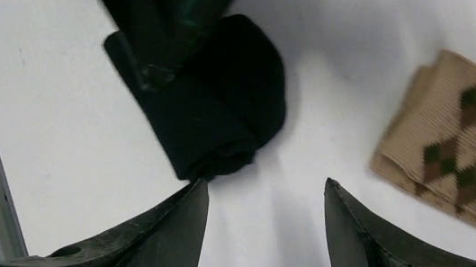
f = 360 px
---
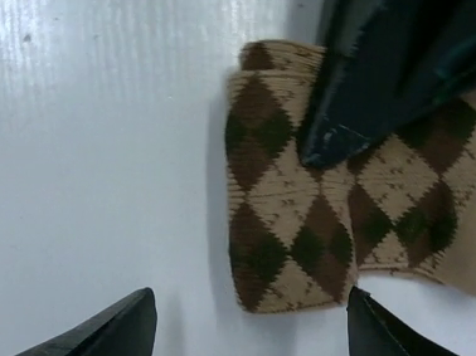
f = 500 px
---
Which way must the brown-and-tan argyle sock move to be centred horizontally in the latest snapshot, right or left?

left

